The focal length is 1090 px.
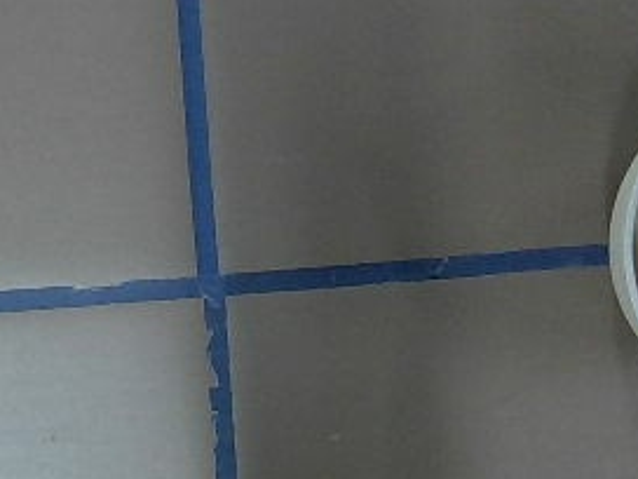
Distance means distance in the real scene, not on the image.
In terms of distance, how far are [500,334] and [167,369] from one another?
0.500 feet

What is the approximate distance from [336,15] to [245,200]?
0.090 metres

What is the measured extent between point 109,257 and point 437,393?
16.2 centimetres

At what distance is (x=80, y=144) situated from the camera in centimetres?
48.4

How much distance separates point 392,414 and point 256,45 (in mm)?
177

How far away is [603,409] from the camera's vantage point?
518mm

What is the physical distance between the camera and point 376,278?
50.3 cm

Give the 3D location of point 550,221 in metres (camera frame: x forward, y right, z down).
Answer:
(0.513, 0.102, -0.007)

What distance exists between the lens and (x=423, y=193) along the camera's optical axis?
50.5 centimetres

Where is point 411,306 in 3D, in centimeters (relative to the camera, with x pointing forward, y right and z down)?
(50.5, 4.1, 3.1)

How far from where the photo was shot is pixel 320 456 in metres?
0.500

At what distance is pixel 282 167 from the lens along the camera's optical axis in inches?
19.54

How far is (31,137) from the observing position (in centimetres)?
48.1

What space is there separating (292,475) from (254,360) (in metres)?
0.056

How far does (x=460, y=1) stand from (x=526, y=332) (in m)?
0.150

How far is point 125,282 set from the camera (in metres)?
0.487

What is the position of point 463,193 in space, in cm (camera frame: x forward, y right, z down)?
(50.8, 6.3, -2.0)

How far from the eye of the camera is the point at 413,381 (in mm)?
506
